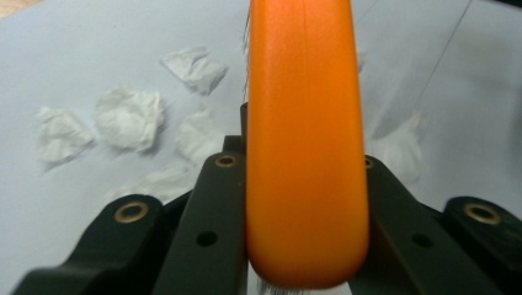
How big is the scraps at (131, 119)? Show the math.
True size ~ 4.8 cm
Edges: (93, 116), (162, 123)
Size in pixels = sqrt((162 - 93)**2 + (123 - 116)**2) = 69 px
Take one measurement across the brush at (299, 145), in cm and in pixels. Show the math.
True size ~ 2.8 cm
Edges: (246, 145), (362, 145)
Size in pixels = 362 - 246 = 116 px
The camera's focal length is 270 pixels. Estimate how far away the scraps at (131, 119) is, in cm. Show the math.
Depth = focal length * true size / size in pixels = 270 * 4.8 / 69 = 18.8 cm
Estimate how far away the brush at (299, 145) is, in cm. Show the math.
Depth = focal length * true size / size in pixels = 270 * 2.8 / 116 = 6.5 cm
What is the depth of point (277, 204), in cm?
6.1
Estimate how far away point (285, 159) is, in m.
0.063
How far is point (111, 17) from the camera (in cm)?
28.2
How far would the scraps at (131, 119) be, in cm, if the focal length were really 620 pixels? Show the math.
Depth = focal length * true size / size in pixels = 620 * 4.8 / 69 = 43.1 cm
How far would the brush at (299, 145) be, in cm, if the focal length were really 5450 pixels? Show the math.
Depth = focal length * true size / size in pixels = 5450 * 2.8 / 116 = 131.6 cm
